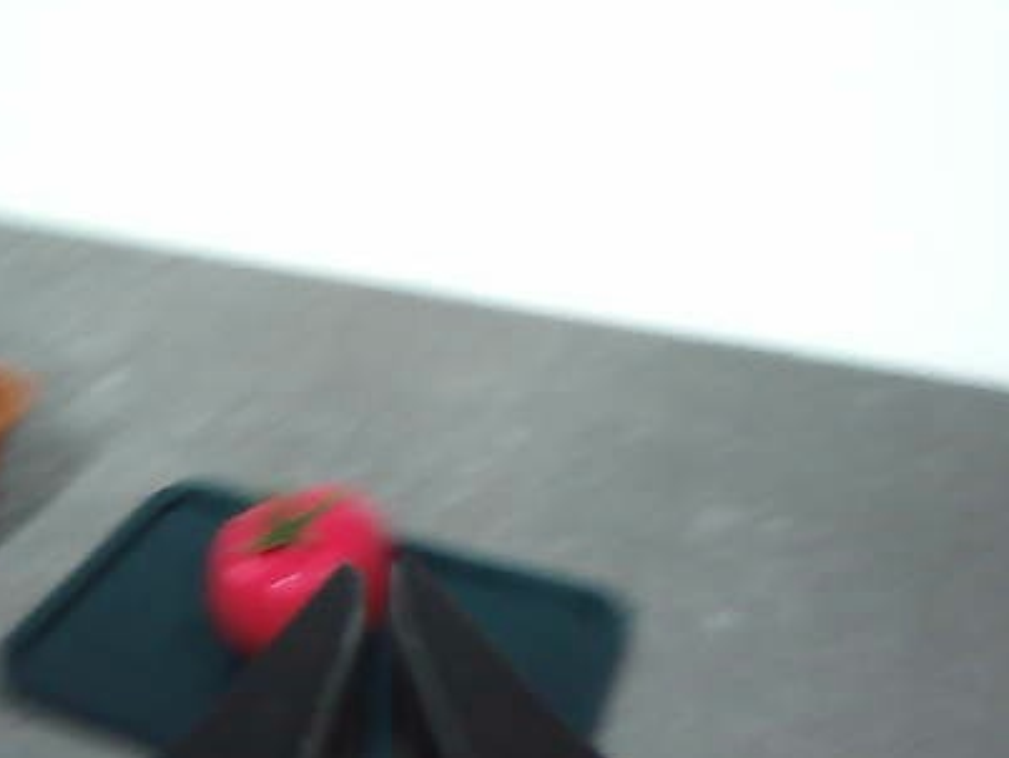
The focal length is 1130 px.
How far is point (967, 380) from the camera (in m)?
0.73
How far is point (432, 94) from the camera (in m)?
0.78
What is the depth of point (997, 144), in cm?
65.9
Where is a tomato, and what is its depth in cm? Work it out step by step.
Pixel: (294, 565)
Edges: (209, 588), (390, 544)
Size in pixels = sqrt((390 - 209)^2 + (588 - 544)^2) = 186 px
True size ≈ 8.2 cm
Depth = focal length * true size / size in pixels = 1130 * 8.2 / 186 = 49.8 cm
